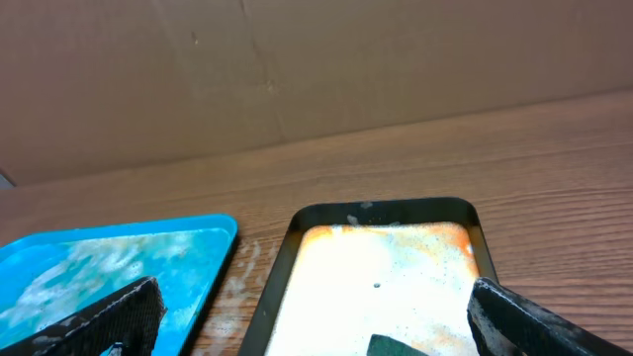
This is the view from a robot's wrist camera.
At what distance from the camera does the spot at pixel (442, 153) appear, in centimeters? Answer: Close to 49.1cm.
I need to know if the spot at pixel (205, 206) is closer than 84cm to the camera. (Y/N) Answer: Y
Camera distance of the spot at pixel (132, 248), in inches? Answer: Roughly 17.5in from the viewpoint.
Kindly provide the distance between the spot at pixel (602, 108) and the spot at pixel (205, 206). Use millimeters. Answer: roughly 649mm
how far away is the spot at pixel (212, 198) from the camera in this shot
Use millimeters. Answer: Its depth is about 530mm.
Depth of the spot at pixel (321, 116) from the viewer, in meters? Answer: About 0.622m from the camera.
